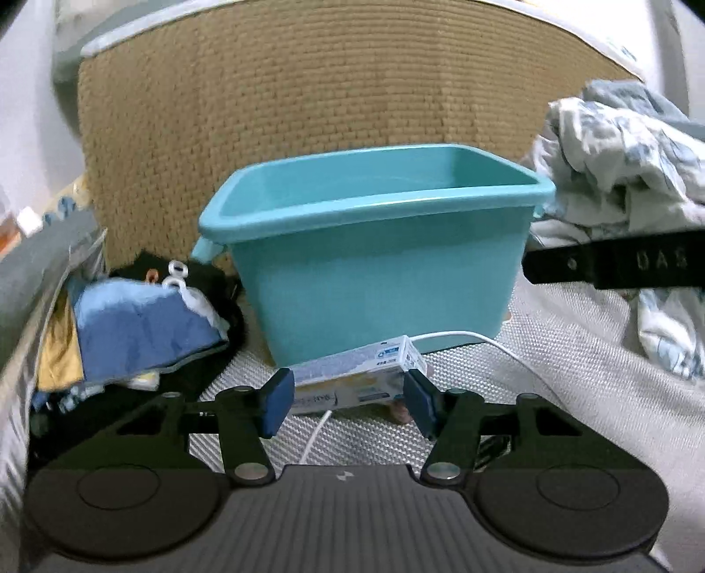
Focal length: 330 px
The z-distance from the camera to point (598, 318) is 28.5 cm.
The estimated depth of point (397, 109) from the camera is 39.8 cm.
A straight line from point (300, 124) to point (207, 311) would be 26.4 cm long.
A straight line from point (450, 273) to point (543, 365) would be 12.8 cm long.
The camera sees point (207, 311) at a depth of 29.8 cm.
